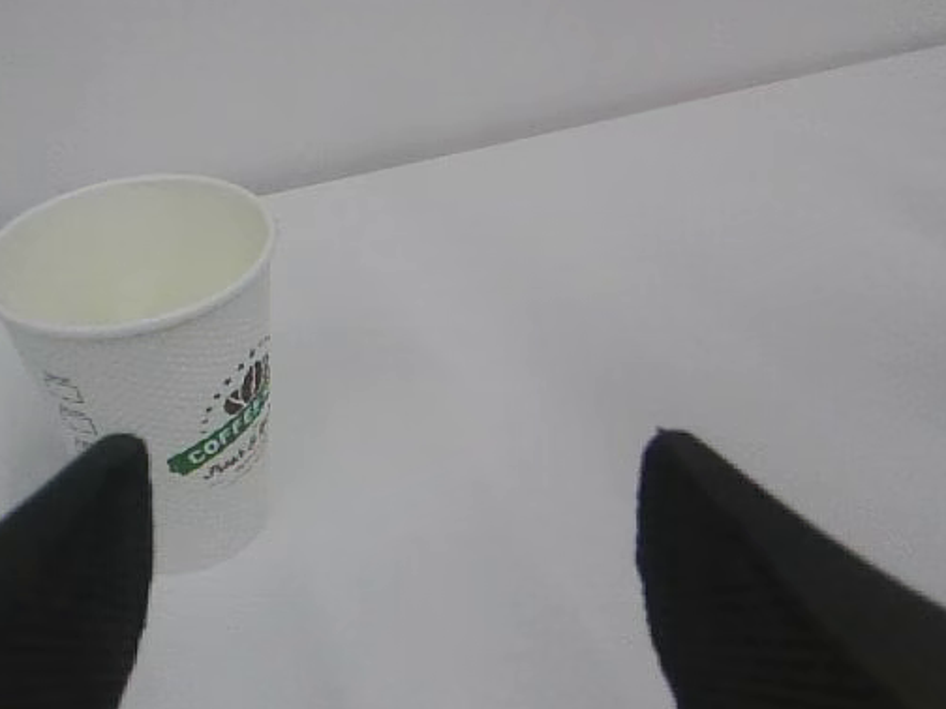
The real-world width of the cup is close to 0.07 m.
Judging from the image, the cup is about 0.12 m long.
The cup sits 0.25 m from the camera.
